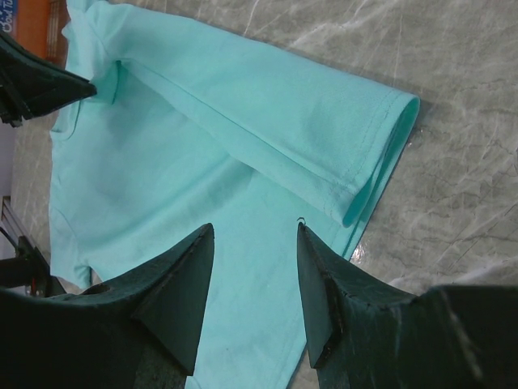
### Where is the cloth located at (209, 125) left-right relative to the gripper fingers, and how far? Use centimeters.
4.8cm left or so.

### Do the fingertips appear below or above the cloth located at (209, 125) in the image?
The fingertips appear below the cloth located at (209, 125) in the image.

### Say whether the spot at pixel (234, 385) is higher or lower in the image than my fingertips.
In the image, the spot at pixel (234, 385) appears lower than the fingertips.

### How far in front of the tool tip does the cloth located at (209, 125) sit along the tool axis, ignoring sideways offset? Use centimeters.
About 15.7cm, forward only.

